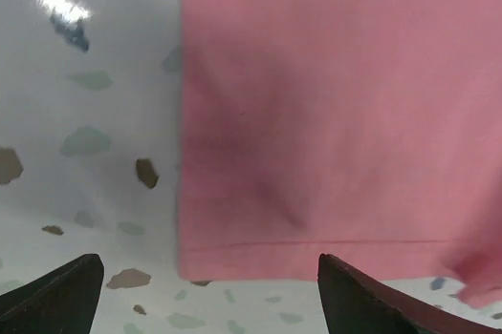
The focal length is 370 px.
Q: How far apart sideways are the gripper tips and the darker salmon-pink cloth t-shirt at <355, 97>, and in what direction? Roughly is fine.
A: 0.06 m to the right.
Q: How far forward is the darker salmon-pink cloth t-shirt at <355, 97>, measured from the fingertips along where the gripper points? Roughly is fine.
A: 0.04 m.
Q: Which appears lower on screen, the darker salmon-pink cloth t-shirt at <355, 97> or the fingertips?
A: The fingertips.
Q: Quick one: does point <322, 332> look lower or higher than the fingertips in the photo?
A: Lower.
